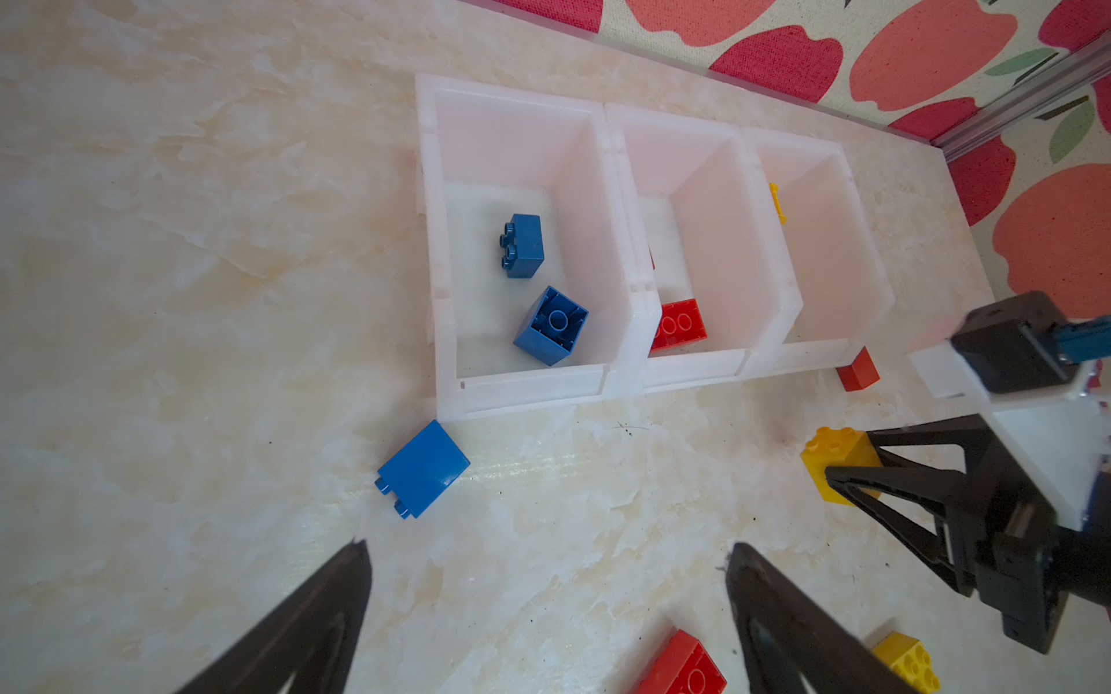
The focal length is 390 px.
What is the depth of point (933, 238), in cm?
51.0
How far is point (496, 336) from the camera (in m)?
0.277
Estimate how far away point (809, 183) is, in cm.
36.4
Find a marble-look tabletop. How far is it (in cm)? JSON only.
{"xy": [180, 301], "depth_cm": 22.1}
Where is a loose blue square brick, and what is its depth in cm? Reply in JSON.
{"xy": [424, 469], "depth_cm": 21.3}
